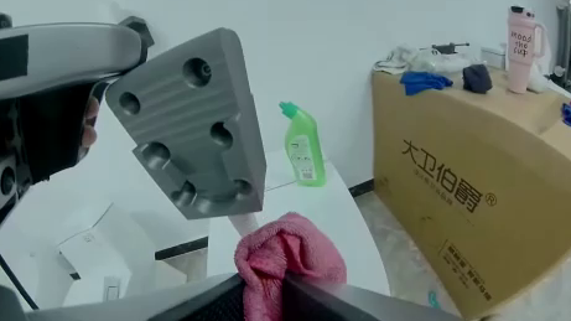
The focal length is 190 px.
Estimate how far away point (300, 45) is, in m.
0.536
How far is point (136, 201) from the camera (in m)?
0.773
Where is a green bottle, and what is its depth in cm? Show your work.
Pixel: (301, 141)
Endpoints: (285, 147), (319, 140)
Size in pixels = √((319 − 285)² + (147 − 140)²) = 35 px
Real size ≈ 8.0 cm
Depth = focal length × real size / size in pixels = 190 × 8.0 / 35 = 43.4 cm
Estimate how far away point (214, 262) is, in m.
0.393
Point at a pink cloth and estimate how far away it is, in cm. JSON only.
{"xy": [287, 243], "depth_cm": 9.9}
